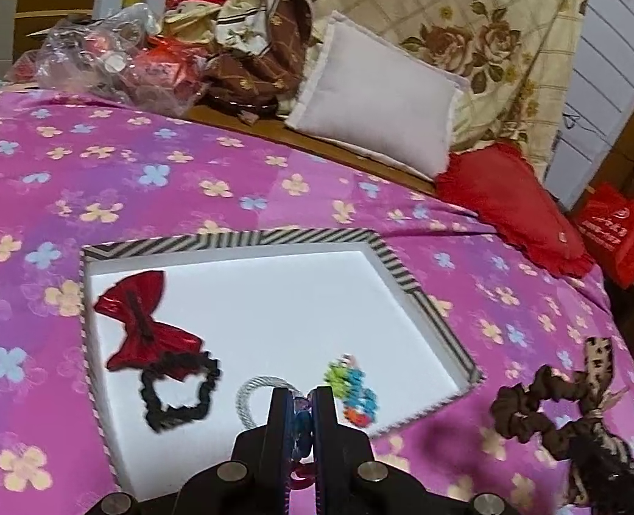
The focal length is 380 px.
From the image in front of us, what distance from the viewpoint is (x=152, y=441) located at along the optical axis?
0.219m

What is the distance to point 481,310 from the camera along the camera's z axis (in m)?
0.482

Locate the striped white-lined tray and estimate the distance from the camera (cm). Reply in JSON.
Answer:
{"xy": [432, 314], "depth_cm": 38.7}

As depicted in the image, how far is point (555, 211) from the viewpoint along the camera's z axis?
753 millimetres

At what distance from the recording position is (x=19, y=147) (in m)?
0.407

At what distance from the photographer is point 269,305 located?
1.162ft

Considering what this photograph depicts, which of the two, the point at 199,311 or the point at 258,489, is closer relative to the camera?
the point at 258,489

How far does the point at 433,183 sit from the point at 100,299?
785mm

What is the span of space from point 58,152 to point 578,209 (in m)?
1.571

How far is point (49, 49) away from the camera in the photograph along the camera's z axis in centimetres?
51.1

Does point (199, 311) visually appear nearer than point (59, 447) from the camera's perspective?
No

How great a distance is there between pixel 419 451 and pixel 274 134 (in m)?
0.687

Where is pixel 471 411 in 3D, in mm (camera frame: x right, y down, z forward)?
(162, 154, 339)

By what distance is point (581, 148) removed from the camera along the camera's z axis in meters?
1.067

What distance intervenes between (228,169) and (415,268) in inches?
11.72

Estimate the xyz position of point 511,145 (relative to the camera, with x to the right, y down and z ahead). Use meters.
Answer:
(0.558, -0.337, 0.944)

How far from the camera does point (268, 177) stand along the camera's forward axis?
0.546 m

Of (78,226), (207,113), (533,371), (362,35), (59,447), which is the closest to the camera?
(59,447)
